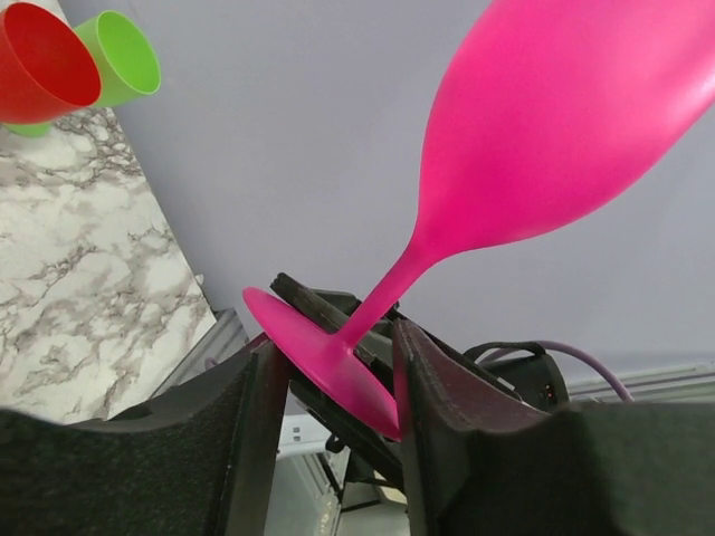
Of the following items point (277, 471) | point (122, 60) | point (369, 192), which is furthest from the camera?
point (277, 471)

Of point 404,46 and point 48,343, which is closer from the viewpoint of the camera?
point 48,343

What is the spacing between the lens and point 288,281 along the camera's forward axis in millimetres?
168

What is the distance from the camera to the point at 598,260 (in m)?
0.659

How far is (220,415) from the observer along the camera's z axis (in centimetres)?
7.7

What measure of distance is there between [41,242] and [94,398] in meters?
0.188

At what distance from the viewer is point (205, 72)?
63.4 centimetres

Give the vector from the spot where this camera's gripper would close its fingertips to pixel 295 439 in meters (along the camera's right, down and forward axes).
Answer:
(-0.072, 0.180, 0.375)

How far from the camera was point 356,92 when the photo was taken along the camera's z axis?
0.613 m

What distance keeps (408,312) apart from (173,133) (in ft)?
1.555

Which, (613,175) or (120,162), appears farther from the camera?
(120,162)

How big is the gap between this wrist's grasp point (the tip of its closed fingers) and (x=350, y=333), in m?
0.005

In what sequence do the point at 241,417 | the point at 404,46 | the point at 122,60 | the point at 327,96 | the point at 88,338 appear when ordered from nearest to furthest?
the point at 241,417
the point at 122,60
the point at 88,338
the point at 404,46
the point at 327,96

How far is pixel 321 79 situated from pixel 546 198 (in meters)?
0.550

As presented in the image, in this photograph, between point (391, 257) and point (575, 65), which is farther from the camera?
point (391, 257)

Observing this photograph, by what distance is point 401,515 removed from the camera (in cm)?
255.7

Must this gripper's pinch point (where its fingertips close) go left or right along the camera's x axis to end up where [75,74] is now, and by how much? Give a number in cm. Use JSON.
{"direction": "left", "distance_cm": 25.5}

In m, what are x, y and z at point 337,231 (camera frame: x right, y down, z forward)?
(-0.038, -0.068, 0.708)

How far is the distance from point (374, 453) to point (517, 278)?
538 mm

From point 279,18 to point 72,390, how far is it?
0.533m

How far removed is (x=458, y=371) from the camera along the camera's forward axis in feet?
0.316

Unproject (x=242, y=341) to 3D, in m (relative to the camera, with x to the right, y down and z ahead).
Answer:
(-0.224, 0.127, 0.828)

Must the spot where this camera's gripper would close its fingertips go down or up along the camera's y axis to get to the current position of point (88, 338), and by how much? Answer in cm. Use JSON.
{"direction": "down", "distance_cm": 5.9}

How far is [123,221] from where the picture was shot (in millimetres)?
612

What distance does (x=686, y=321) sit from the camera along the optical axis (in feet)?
2.235

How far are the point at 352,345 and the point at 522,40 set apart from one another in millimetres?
109

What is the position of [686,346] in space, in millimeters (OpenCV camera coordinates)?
(526, 118, 700)
